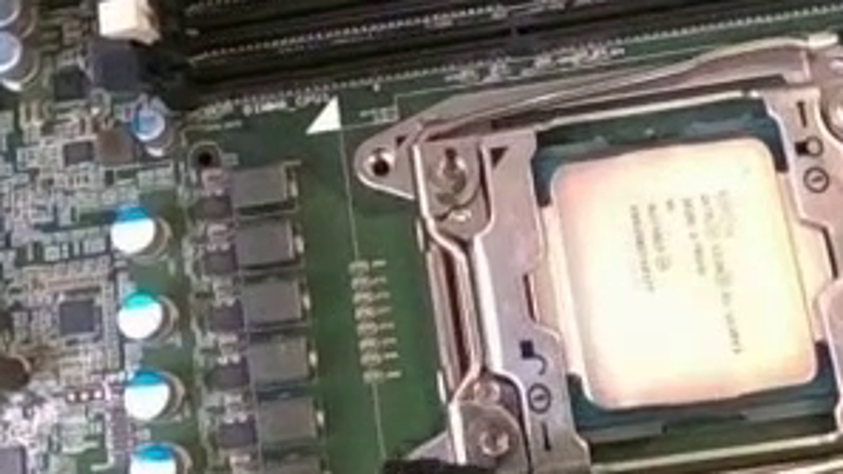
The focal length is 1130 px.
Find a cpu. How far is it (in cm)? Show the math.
Position in the image: (685, 273)
Edges: (660, 149), (702, 401)
Apparent size = sqrt((702 - 660)**2 + (401 - 149)**2) = 255 px
Physical size ~ 4.2 cm
Distance from the camera = focal length * physical size / apparent size = 1130 * 4.2 / 255 = 18.6 cm
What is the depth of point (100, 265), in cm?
20.4
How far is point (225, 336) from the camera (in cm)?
19.8
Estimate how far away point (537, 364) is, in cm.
18.6
